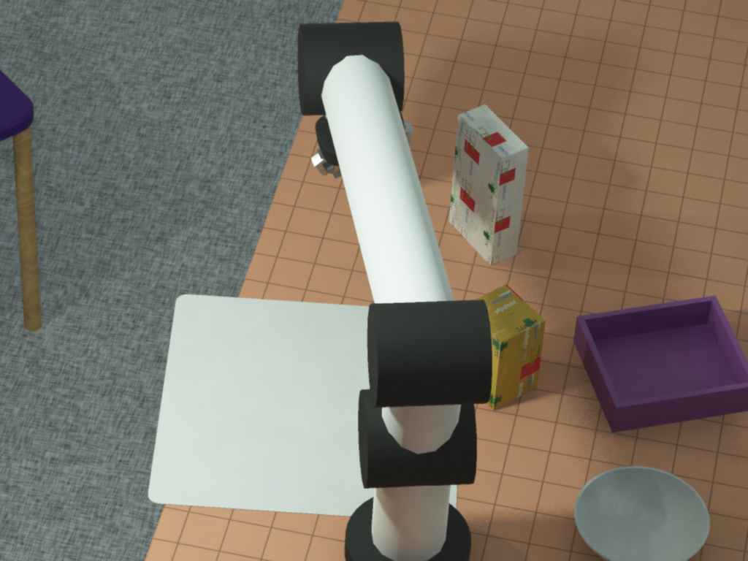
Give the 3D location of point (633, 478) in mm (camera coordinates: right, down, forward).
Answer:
(293, 223, 3096)

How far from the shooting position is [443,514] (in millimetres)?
2951

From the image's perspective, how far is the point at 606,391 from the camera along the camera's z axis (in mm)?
3180

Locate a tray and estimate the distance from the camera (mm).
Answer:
(663, 363), 3262 mm

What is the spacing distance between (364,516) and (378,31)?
55.7 centimetres

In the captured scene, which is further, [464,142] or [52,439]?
[52,439]

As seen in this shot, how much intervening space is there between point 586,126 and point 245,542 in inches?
32.95

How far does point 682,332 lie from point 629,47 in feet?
1.777

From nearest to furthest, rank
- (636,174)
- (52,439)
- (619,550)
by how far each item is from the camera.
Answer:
1. (619,550)
2. (636,174)
3. (52,439)

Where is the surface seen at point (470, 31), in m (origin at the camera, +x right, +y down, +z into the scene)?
(0.130, -0.335, 3.699)

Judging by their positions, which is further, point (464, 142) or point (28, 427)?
point (28, 427)

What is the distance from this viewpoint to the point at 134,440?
4.291m

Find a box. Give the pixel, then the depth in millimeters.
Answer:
(488, 184), 3302 millimeters

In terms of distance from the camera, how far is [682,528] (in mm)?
3068

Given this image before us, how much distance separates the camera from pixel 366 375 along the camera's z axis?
10.594ft

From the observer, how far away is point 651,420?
3.184m

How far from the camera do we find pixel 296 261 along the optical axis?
11.036 feet

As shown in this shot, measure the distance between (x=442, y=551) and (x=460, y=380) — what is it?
33.4 centimetres

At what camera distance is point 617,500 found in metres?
3.093
